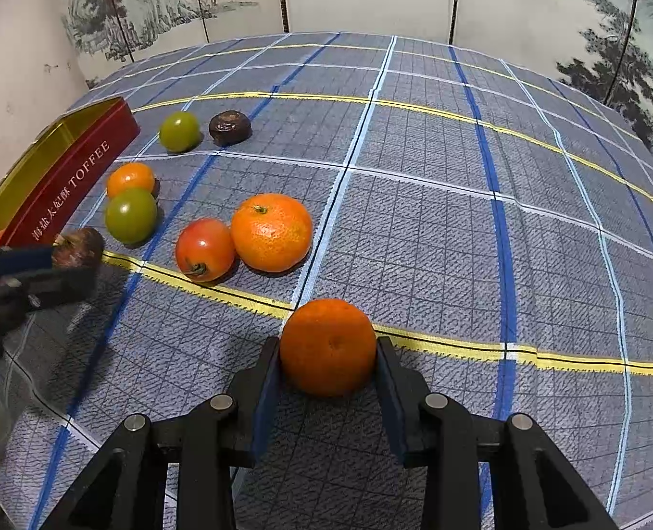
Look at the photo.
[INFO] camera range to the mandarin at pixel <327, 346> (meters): 0.101
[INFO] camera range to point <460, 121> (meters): 0.230
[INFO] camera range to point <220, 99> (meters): 0.279
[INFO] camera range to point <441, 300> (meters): 0.138
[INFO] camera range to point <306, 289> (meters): 0.145
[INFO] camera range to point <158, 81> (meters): 0.372
